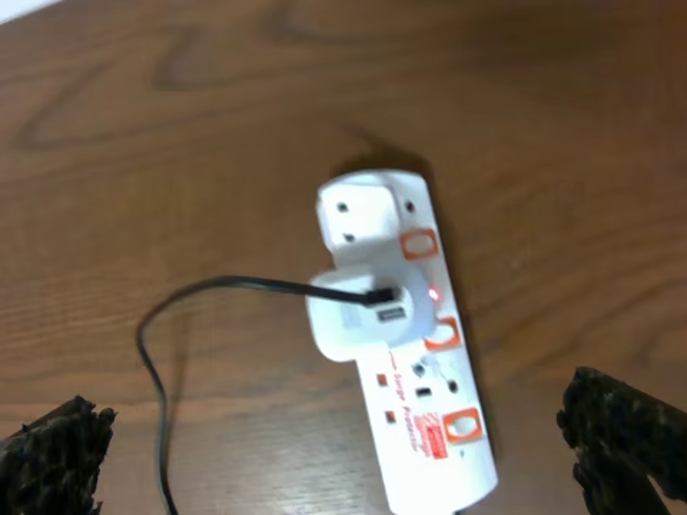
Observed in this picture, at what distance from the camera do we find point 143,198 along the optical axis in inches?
13.33

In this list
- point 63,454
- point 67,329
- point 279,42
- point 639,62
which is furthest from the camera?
point 67,329

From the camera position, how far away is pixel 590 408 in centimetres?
8.8

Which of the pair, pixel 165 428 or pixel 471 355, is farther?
pixel 165 428

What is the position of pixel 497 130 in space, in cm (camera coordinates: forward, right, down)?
(29.8, 9.6, -8.0)

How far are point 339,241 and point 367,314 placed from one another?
55 millimetres

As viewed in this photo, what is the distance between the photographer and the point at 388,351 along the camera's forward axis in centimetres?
27.9

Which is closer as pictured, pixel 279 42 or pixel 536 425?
pixel 536 425

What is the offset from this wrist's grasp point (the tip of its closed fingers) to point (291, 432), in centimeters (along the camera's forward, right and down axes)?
(21.8, -2.9, 8.4)

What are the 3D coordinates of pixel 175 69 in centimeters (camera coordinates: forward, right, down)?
(33.7, -12.6, -14.0)

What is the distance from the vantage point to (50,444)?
7.7cm

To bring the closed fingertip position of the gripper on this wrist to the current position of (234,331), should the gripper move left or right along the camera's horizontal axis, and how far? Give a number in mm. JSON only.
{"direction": "left", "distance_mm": 71}

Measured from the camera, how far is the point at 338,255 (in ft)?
0.931

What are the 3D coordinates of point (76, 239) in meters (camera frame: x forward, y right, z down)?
(0.347, -0.208, -0.014)

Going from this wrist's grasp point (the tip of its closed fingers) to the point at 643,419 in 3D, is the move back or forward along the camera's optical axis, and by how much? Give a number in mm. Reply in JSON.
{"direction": "back", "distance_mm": 19}

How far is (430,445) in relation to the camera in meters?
0.273

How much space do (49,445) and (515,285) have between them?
26.9 centimetres

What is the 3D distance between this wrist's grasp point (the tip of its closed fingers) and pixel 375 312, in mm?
156

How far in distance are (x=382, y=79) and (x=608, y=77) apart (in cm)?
13.6

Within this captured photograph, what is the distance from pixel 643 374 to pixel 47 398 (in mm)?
412

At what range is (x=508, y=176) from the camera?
297 millimetres

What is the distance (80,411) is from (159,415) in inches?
10.52

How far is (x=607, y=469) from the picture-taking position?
0.085m

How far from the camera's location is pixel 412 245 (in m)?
0.280

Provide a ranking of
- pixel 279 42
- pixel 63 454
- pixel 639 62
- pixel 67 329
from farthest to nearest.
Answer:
1. pixel 67 329
2. pixel 279 42
3. pixel 639 62
4. pixel 63 454

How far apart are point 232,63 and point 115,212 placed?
0.465 ft

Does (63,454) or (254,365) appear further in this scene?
(254,365)
